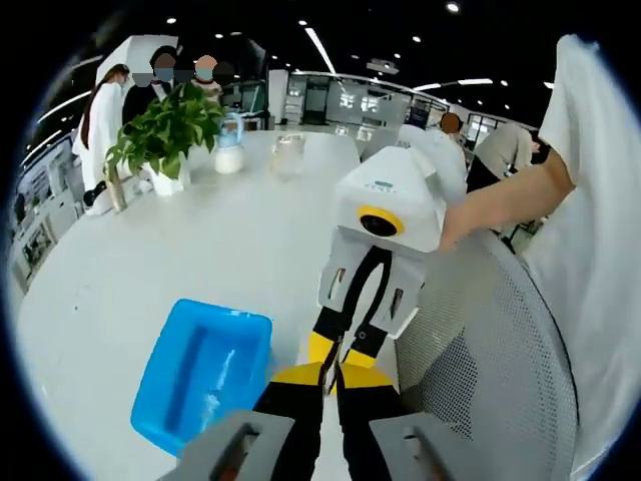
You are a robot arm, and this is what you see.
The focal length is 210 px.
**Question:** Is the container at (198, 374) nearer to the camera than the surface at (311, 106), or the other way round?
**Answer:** The container at (198, 374).

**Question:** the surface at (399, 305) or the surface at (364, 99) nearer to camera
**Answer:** The surface at (399, 305).

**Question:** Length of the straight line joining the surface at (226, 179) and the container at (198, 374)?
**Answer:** 22.9 inches.

